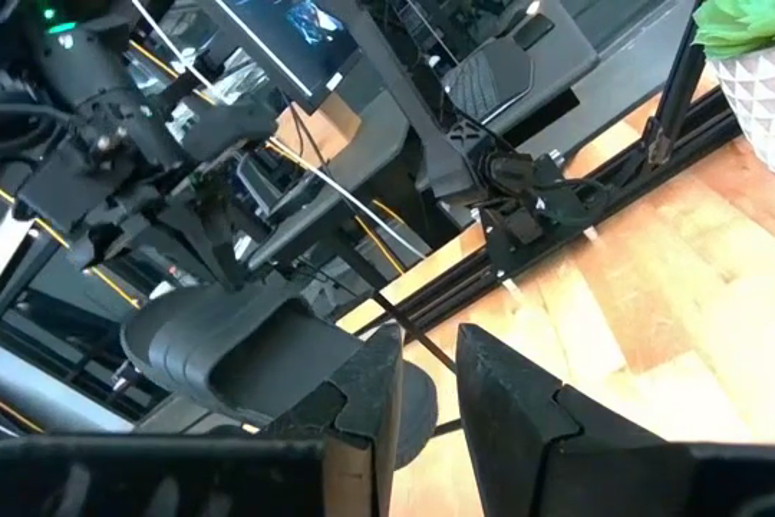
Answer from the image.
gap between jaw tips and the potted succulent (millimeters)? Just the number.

360

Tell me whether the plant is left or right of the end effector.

right

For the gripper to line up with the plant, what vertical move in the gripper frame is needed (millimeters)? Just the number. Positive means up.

101

